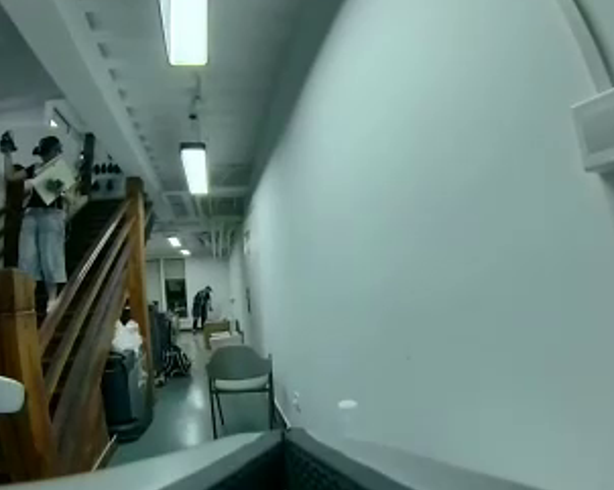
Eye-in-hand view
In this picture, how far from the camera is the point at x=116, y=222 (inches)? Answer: 88.4in
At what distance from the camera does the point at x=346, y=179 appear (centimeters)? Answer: 107.9cm
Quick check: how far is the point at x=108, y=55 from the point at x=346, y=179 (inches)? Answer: 65.6in
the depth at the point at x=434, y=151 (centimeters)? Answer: 62.8cm
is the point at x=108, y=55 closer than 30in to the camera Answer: No
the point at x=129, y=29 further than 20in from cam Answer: Yes
